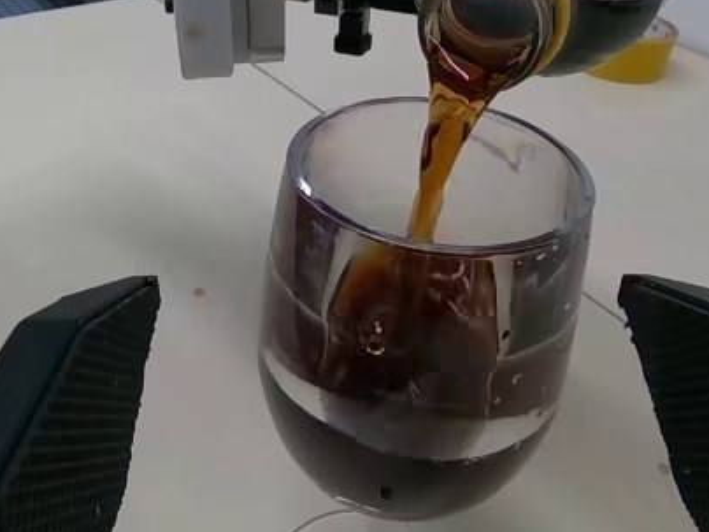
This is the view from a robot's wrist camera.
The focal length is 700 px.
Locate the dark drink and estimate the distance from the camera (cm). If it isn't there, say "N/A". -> (443, 155), 15.7 cm
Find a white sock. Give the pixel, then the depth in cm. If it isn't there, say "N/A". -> N/A
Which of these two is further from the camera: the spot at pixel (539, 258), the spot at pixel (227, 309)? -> spot at pixel (227, 309)
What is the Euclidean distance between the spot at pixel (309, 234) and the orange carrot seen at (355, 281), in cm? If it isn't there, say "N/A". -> N/A
